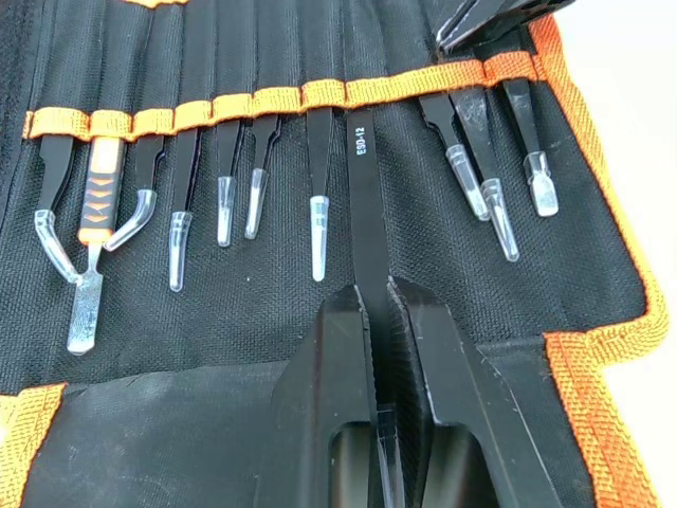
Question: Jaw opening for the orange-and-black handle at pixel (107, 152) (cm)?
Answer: 1.1 centimeters

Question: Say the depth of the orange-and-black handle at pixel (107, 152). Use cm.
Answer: 14.3 centimeters

